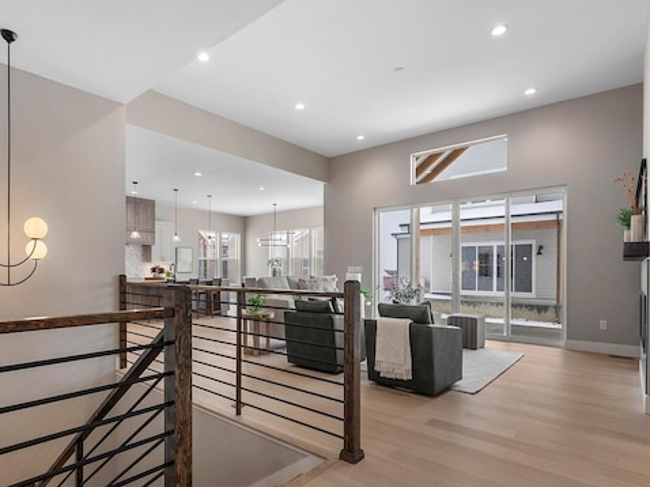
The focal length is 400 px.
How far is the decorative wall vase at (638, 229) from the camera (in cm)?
357.2
